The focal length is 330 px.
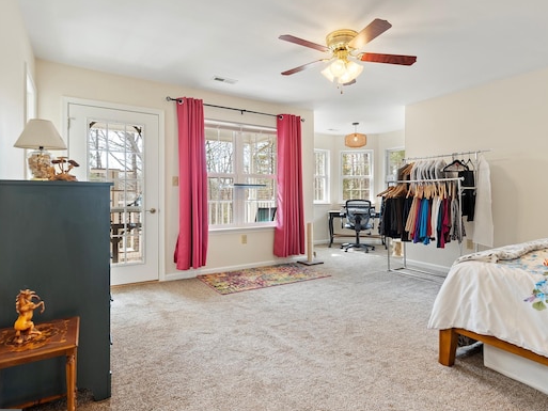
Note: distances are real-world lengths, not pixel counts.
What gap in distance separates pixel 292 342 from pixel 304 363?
1.07ft

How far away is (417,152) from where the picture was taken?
4.89 metres

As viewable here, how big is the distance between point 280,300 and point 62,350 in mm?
2269

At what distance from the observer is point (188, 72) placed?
3.84 meters

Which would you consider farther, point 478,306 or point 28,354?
point 478,306

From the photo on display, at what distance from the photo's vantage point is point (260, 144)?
513 centimetres

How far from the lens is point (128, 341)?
254cm

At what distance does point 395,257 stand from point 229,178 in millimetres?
3050

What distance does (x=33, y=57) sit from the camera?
345 cm

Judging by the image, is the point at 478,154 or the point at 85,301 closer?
the point at 85,301

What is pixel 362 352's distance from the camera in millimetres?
2269

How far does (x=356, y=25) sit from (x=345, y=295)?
8.67 feet

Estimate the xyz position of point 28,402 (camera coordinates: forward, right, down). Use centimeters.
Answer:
(166, -119, 96)

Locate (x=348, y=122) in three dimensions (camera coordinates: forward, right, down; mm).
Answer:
(6346, 1464, -1621)

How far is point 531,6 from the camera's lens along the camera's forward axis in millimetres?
2351

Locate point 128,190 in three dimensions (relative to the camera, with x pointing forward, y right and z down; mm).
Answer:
(4094, -1755, -182)

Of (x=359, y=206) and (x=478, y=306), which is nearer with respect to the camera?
(x=478, y=306)

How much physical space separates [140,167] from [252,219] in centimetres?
177

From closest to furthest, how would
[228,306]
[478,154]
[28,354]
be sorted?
[28,354], [228,306], [478,154]

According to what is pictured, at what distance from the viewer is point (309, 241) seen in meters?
5.26

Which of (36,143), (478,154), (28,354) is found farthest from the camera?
(478,154)

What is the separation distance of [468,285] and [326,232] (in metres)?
5.63

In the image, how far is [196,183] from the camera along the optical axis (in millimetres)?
4284
